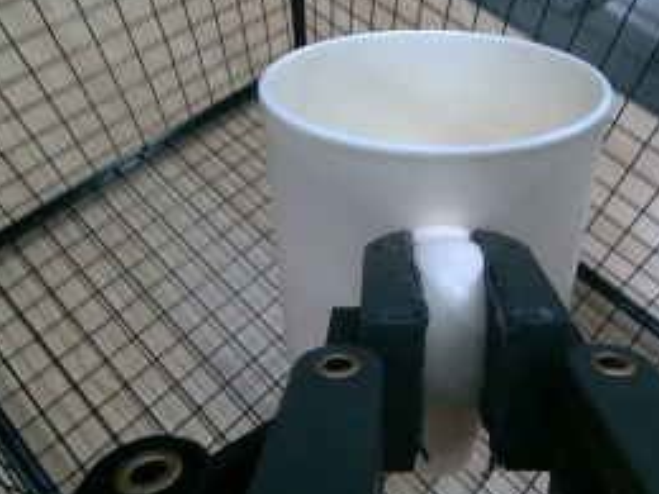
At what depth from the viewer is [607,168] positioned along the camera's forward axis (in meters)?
0.267

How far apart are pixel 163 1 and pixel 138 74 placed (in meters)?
0.068

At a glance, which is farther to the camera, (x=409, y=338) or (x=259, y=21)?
(x=259, y=21)

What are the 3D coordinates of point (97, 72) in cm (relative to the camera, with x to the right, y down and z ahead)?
(-12.2, -9.3, 31.0)

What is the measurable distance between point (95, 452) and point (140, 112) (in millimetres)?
166

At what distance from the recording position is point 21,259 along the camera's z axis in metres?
0.244

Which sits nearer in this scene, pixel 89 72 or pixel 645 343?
pixel 645 343

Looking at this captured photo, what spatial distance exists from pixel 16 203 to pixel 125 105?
0.237 feet

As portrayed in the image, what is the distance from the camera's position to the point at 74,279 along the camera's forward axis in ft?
0.784

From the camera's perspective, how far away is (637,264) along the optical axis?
233mm

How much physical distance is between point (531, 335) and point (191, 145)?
0.773 feet

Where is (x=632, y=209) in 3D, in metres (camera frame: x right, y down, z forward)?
(0.149, -0.019, 0.254)

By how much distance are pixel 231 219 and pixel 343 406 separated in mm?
199

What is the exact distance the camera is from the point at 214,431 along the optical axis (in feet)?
0.668

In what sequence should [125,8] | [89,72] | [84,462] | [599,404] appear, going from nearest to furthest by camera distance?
[599,404], [84,462], [89,72], [125,8]

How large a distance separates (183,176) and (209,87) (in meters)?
0.059

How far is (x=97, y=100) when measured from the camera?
29.7 centimetres

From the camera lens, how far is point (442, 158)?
3.36 inches

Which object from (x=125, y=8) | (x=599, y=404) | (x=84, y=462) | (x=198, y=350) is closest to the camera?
(x=599, y=404)

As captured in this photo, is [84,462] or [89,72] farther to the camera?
[89,72]

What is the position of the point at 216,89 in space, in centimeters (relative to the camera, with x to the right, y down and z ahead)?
(-5.8, -8.3, 29.9)

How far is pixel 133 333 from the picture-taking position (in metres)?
0.226

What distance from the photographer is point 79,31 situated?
33.0cm
